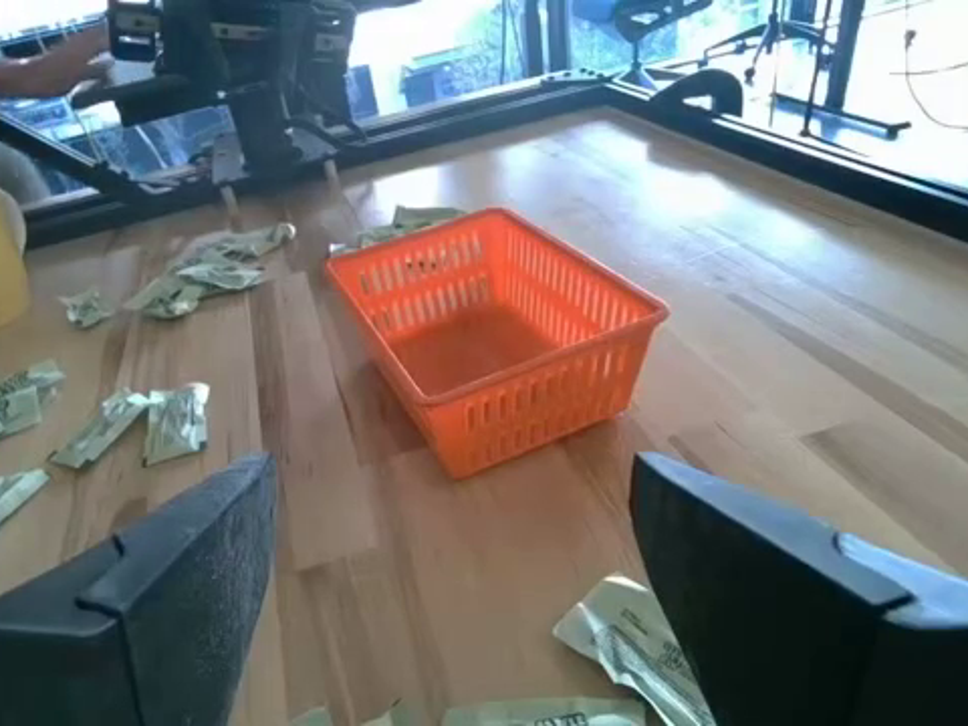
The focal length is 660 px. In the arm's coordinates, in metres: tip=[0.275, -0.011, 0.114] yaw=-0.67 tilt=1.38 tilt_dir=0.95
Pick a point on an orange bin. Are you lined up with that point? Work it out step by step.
Orange bin: at (507, 329)
Spot straight below the gripper: below the image
Error right in the image ≈ 0.026 m
Error up in the image ≈ 0.247 m
Image right, in the arm's axes = (cos(yaw), sin(yaw)) = (cos(-0.67), sin(-0.67)) = (0.784, -0.621)
Image up, in the arm's axes = (-sin(yaw), cos(yaw)) = (0.621, 0.784)
Move = error right × image right + error up × image up = 0.026 × (0.784, -0.621) + 0.247 × (0.621, 0.784) = (0.174, 0.178) m
Goal = tip + move = (0.275, -0.011) + (0.174, 0.178) = (0.449, 0.167) m
Distance to move = √(0.174² + 0.178²) = 0.249 m
Lined up (within 0.02 m)? 0.249 ≥ 0.02, so no
